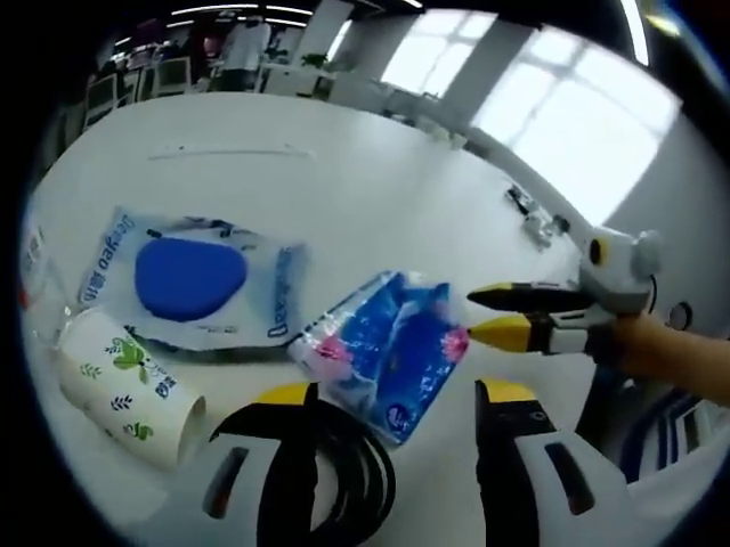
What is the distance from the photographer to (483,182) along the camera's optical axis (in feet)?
2.64

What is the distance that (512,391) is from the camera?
0.313 feet

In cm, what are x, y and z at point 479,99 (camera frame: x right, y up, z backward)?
(102.6, 207.5, -204.5)

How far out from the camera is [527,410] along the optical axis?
0.258 ft

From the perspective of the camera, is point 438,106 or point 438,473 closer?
point 438,473

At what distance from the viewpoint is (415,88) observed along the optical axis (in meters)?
2.73

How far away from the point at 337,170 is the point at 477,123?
2647 millimetres

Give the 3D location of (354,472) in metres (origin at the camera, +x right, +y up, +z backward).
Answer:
(-0.021, -0.115, -0.111)

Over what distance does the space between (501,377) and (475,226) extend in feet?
1.05

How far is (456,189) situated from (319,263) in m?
0.48

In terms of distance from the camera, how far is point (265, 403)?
0.257 ft

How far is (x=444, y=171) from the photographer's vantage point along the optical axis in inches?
25.46

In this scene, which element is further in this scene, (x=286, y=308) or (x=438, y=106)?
(x=438, y=106)

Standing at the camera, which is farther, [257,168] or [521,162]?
[521,162]

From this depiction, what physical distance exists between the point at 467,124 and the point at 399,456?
9.419 ft

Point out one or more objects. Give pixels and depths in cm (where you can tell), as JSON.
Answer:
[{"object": "blue floral tissue pack", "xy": [389, 348], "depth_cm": 16.2}, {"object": "thin white strip", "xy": [229, 150], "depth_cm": 27.9}, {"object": "black coiled cable", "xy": [342, 467]}, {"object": "leaf-printed paper cup", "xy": [120, 372]}]

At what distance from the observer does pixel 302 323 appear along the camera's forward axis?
17.6 centimetres

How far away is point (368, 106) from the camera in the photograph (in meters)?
1.70
